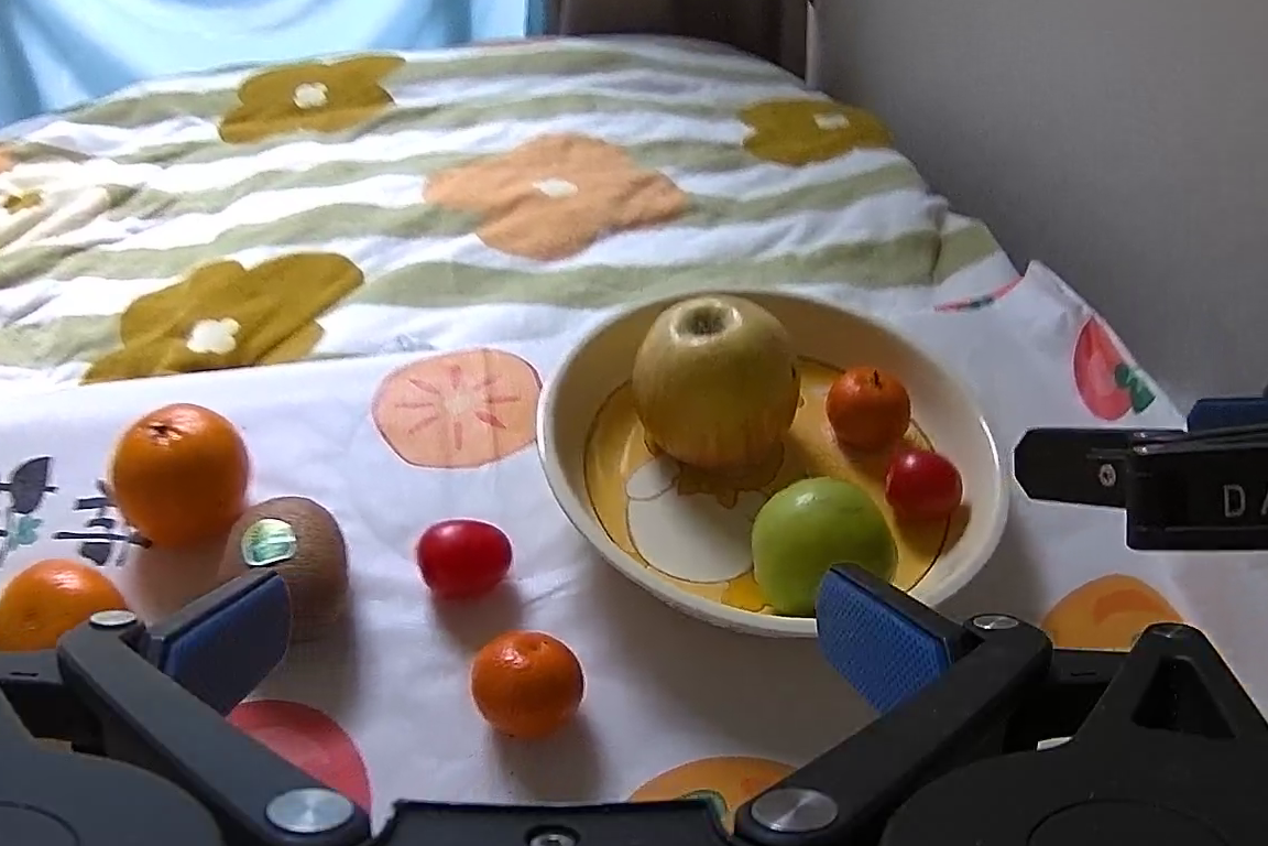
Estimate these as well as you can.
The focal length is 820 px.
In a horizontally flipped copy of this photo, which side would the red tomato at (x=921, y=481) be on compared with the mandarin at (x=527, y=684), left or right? left
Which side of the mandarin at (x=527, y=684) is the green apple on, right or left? right
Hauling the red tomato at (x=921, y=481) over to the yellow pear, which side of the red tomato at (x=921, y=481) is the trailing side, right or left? right
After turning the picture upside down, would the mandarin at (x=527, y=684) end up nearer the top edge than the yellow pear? yes
